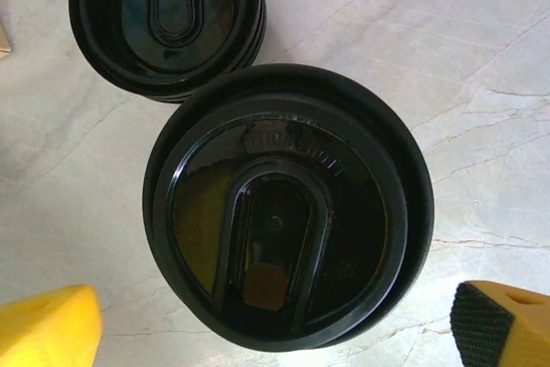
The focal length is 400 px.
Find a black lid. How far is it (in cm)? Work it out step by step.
Location: (169, 11)
Opposite edges: (69, 7), (264, 7)
Size in pixels = 264 - 69 = 195 px
Real size ≈ 9.1 cm
Depth = focal length * real size / size in pixels = 400 * 9.1 / 195 = 18.7 cm
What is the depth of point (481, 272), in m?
0.22
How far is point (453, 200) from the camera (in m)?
0.22
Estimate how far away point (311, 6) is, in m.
0.21
